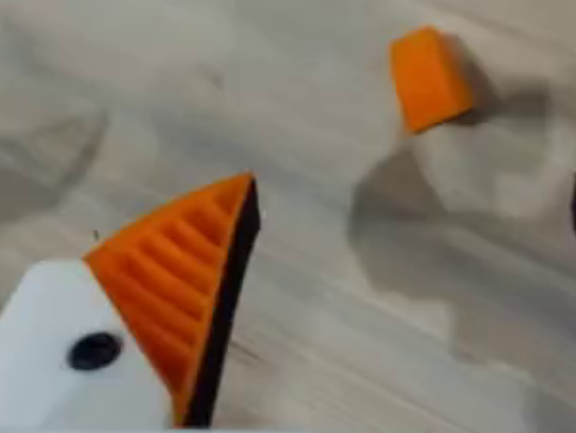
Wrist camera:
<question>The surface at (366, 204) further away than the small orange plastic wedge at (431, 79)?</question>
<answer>Yes</answer>
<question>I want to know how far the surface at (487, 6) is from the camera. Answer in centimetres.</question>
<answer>I'd say 32.2 centimetres.</answer>
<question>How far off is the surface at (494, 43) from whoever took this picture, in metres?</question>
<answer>The camera is 0.323 metres from the surface at (494, 43).</answer>
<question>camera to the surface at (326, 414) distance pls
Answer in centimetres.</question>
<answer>Its depth is about 37.3 centimetres.</answer>
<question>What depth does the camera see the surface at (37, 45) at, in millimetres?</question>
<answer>It's roughly 403 millimetres from the lens.</answer>
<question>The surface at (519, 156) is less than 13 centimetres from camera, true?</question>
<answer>No</answer>
